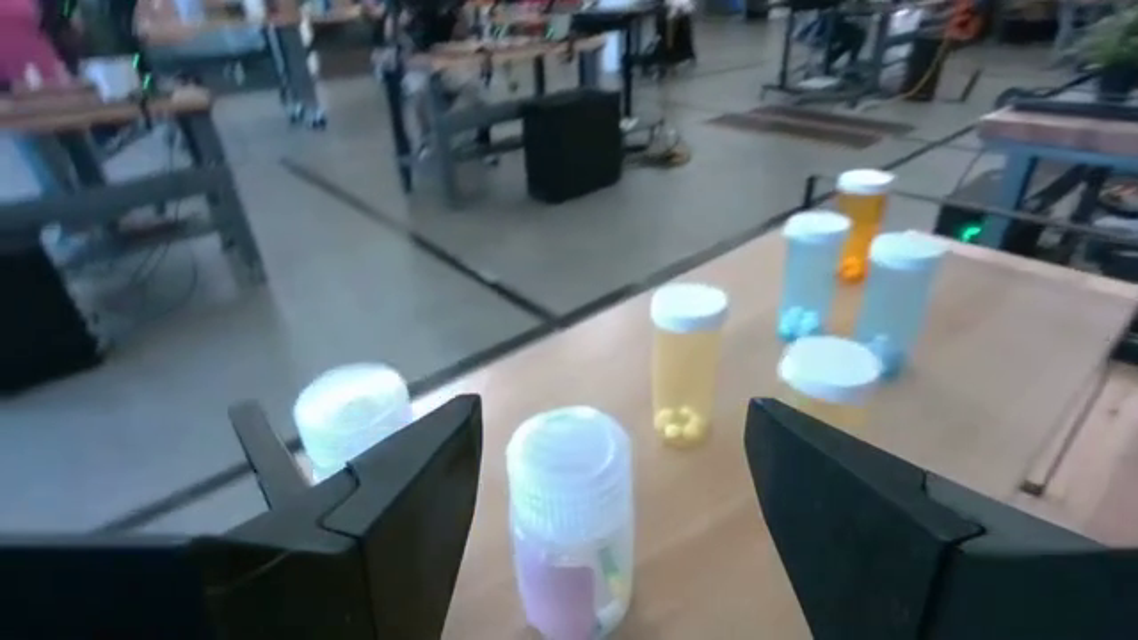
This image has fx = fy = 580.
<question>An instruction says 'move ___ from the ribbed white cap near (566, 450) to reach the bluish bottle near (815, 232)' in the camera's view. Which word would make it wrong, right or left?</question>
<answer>left</answer>
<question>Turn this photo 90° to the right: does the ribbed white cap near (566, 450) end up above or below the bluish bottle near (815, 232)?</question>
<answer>above</answer>
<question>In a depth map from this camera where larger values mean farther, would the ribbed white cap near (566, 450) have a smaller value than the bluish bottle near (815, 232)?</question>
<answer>yes</answer>
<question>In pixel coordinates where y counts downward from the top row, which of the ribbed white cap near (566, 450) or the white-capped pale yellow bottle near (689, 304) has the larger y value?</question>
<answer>the ribbed white cap</answer>
